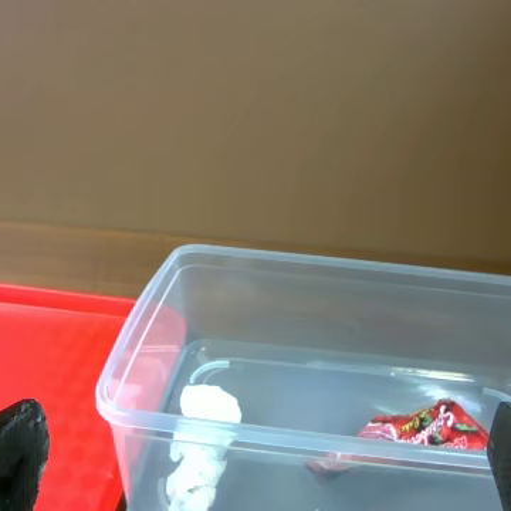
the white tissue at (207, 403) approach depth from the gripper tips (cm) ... 15.7
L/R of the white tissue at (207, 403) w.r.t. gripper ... left
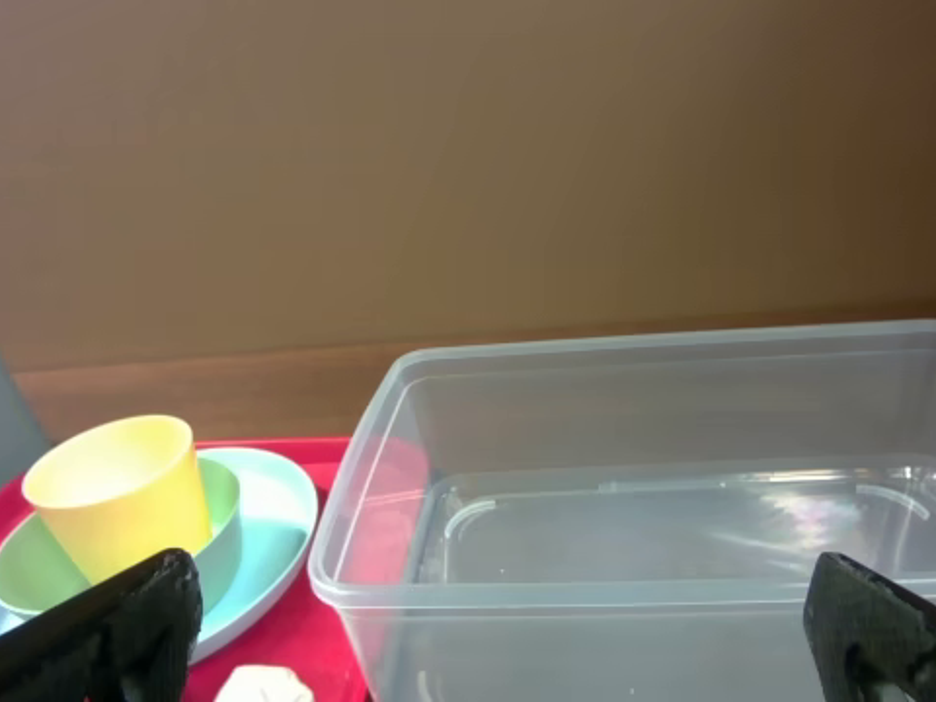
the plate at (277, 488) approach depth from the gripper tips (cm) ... 25.0
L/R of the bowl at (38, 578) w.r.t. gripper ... left
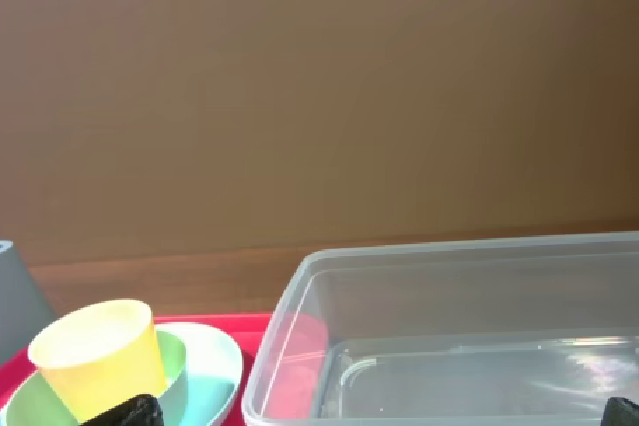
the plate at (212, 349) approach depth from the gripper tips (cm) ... 25.3
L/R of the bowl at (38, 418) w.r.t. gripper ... left
